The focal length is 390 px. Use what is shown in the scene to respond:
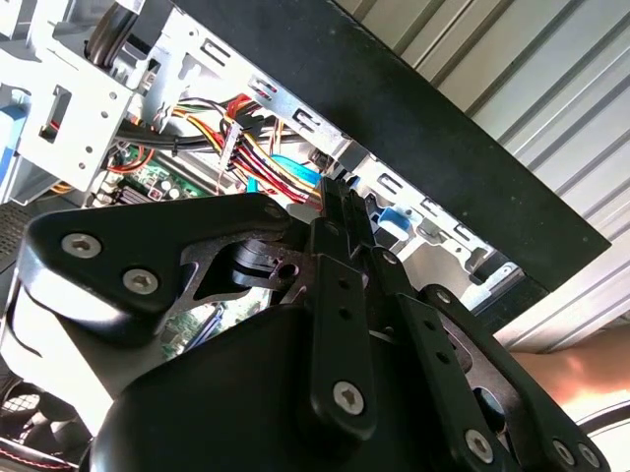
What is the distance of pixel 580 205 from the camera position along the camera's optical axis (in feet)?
1.21

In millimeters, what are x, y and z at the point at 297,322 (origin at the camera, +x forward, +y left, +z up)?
(85, 4, -19)

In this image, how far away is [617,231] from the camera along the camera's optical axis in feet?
1.25

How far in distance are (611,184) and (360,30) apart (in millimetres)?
336

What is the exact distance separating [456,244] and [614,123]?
241 millimetres

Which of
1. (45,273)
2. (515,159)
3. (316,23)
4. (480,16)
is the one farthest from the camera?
(480,16)

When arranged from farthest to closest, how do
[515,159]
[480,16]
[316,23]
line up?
1. [480,16]
2. [515,159]
3. [316,23]

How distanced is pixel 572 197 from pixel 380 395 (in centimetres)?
37.5

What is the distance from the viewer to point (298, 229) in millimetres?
123

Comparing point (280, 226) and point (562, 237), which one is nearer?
point (280, 226)

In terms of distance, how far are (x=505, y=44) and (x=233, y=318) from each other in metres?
0.37

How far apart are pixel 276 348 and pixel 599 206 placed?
40.8cm

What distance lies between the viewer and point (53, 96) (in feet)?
0.56

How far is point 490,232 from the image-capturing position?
0.18 metres

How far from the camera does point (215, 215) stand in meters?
0.10

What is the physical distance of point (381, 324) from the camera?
10.5 cm

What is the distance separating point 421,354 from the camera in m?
0.08

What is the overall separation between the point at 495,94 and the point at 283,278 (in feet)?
0.95

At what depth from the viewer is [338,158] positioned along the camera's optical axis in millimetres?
175

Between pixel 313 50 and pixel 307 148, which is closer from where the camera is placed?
pixel 313 50

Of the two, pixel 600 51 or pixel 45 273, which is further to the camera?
pixel 600 51

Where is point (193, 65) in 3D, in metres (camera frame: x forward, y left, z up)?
(0.261, 0.081, 0.114)

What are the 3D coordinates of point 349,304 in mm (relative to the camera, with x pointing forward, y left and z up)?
(87, -8, -16)
